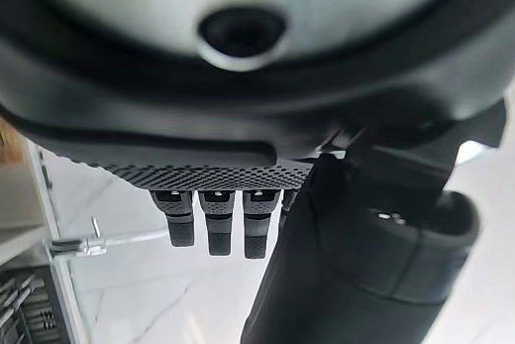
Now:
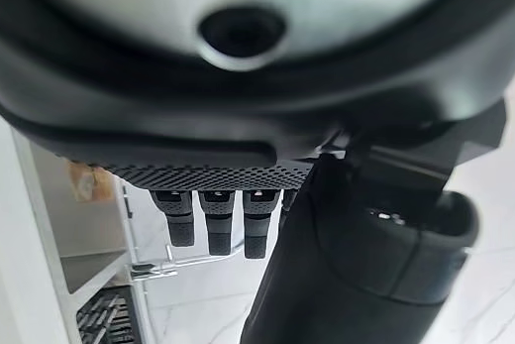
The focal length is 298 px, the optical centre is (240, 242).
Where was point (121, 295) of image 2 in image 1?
[38, 276]
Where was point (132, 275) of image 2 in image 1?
[52, 253]
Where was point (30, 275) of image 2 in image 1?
out of view
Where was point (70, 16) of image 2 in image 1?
on the gripper
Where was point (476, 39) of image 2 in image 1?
on the gripper
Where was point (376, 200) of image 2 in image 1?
on the gripper
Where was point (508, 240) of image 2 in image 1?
hidden
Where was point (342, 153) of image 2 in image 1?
on the gripper
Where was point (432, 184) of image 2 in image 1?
on the gripper
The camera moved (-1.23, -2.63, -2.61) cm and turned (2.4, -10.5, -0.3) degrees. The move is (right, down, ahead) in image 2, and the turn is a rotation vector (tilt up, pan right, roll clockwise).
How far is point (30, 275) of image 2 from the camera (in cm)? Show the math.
Match in image 1: out of view, so can't triangulate
Depth by eye ≈ 24.5 cm
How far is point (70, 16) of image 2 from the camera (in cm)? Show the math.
Match in image 1: it moves with the camera, so can't triangulate
Depth by eye ≈ 4.6 cm
